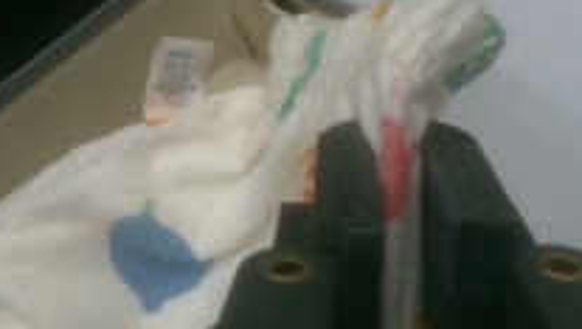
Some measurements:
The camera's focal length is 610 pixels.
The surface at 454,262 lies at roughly 7.5 centimetres from the camera.
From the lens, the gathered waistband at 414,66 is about 9.1 centimetres away.
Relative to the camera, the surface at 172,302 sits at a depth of 13.5 centimetres.
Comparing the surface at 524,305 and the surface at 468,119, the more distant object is the surface at 468,119.
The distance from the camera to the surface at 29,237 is 15.6 centimetres.
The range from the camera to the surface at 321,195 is 8.3 centimetres.
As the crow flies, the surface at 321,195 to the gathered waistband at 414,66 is 2.5 centimetres.
